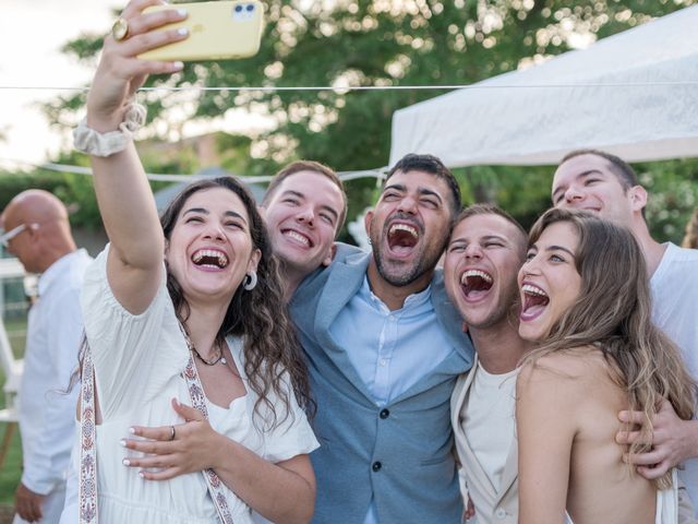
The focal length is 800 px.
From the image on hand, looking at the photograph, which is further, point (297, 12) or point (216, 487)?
point (297, 12)

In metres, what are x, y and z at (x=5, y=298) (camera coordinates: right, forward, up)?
(-8.87, 20.64, -0.95)

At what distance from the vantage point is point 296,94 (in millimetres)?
12016

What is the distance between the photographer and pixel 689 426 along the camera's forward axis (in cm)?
234

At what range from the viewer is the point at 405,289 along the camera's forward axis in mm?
3059

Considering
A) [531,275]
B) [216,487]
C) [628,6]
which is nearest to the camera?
[216,487]

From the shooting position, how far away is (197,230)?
226cm

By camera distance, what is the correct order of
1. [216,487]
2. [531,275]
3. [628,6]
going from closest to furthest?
1. [216,487]
2. [531,275]
3. [628,6]

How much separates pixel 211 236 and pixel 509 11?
11.4 meters

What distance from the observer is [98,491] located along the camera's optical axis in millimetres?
1986

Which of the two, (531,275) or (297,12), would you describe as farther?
(297,12)

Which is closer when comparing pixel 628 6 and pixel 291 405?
pixel 291 405

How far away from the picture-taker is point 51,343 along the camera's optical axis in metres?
4.09

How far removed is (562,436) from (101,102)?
137 centimetres

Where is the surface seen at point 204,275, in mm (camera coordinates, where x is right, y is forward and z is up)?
(-397, 2193, -37)

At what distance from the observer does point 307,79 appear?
11930 millimetres

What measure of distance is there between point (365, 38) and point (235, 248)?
35.4 feet

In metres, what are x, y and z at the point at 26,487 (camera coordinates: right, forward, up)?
(-1.61, 3.98, -1.12)

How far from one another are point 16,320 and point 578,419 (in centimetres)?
2071

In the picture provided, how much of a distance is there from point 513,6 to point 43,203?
9.75 meters

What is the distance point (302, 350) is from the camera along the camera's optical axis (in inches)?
113

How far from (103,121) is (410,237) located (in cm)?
162

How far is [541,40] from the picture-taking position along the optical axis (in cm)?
1239
